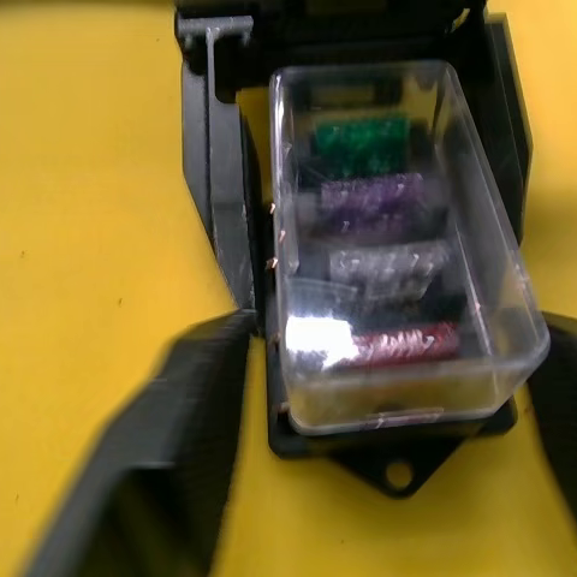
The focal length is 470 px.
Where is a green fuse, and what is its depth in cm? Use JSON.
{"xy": [368, 147], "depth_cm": 10.3}
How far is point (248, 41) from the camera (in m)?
0.11
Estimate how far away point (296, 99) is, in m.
0.10
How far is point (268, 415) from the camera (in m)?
0.10
